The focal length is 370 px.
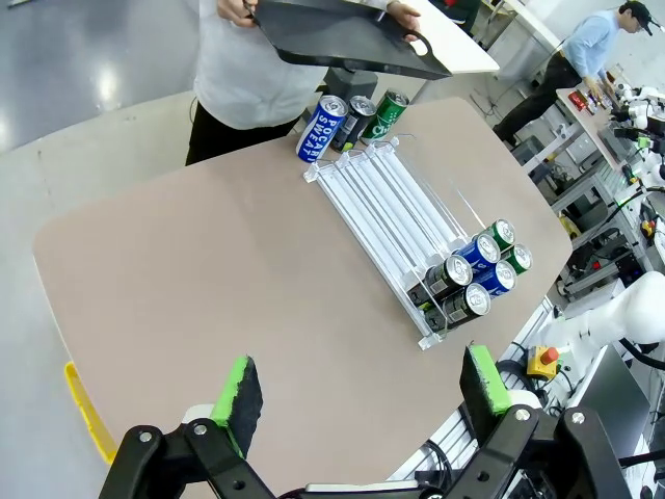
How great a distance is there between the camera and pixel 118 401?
0.413 metres

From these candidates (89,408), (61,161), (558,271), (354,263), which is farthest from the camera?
(61,161)

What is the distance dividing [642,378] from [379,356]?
131.76 inches

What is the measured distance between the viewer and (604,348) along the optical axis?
98.9cm

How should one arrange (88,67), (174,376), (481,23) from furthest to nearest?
(481,23)
(88,67)
(174,376)

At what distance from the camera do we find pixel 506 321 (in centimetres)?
74.4

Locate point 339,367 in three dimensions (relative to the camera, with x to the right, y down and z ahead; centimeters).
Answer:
(0.0, 15.2, 55.9)

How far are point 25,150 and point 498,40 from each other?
396.7cm

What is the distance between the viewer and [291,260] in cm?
60.0

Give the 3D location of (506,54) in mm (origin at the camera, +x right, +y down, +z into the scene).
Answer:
(1670, -2128, 3072)

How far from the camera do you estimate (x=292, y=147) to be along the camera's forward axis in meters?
0.696

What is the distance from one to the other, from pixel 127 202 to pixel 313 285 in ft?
1.083

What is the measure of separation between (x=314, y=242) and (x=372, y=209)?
0.147 m

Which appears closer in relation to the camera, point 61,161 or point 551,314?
point 551,314

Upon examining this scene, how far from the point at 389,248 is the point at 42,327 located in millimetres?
1325

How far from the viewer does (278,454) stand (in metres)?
0.471

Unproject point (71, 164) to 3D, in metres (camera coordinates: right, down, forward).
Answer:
(-1.239, -0.475, 1.378)

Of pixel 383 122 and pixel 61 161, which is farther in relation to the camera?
pixel 61 161

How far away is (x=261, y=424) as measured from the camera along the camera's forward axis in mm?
480

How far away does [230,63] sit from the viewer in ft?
2.081

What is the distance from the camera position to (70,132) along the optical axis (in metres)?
1.425

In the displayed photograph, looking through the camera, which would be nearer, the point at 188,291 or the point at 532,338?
the point at 188,291

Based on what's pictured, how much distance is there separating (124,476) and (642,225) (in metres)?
2.502
